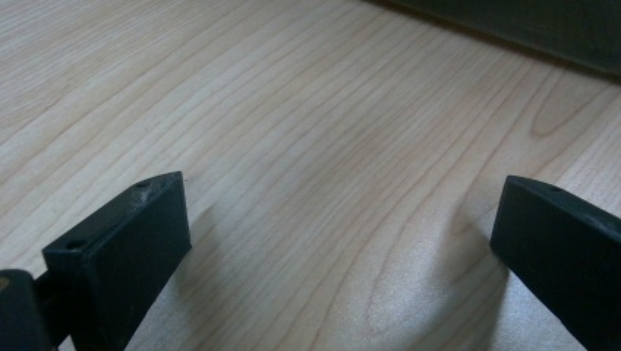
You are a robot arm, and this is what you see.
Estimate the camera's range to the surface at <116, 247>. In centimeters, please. 6.0 cm
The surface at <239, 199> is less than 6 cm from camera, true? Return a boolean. false
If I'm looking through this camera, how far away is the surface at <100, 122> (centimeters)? 11.4 cm
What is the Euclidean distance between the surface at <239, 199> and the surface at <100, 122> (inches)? 2.4 in
